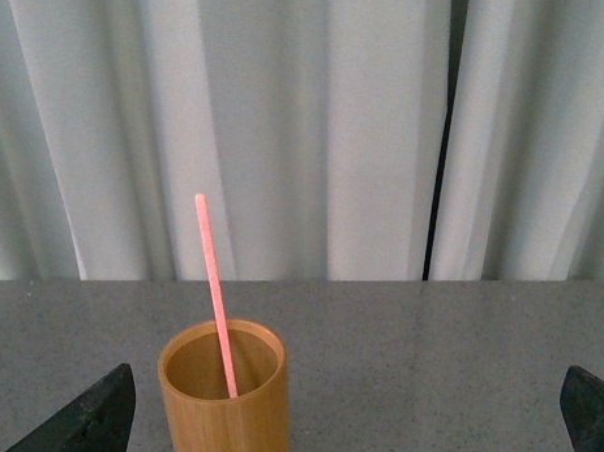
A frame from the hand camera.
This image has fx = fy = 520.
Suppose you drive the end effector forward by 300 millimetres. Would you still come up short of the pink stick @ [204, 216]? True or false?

False

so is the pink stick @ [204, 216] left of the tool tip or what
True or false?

True

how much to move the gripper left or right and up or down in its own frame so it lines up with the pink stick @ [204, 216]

Left 70 millimetres, down 78 millimetres

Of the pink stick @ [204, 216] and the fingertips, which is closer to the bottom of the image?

The fingertips

